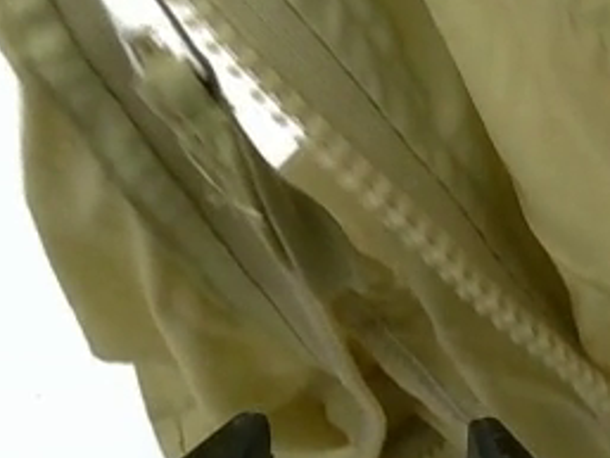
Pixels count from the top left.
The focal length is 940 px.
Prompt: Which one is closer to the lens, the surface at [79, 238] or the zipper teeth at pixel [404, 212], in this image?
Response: The zipper teeth at pixel [404, 212]

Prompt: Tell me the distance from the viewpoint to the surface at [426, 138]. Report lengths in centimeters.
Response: About 12 cm

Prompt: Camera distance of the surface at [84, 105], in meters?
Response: About 0.12 m

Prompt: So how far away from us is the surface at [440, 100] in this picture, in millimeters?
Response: About 116 mm

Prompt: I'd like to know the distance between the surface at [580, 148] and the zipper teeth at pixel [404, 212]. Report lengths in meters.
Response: About 0.02 m

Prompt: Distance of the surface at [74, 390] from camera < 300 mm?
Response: No

